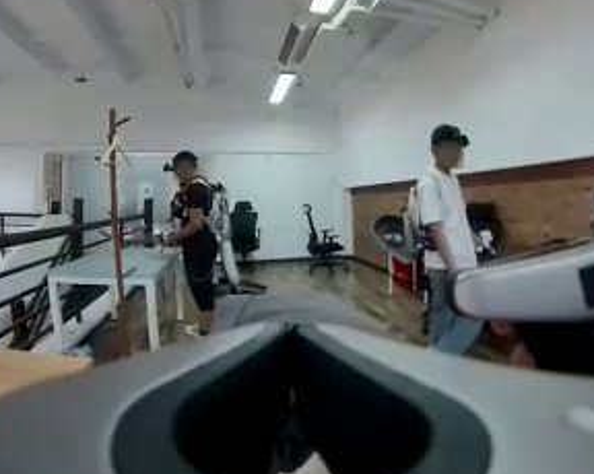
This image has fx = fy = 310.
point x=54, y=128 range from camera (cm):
438
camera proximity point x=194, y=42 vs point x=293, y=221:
point x=194, y=42
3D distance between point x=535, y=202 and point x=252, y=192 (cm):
424
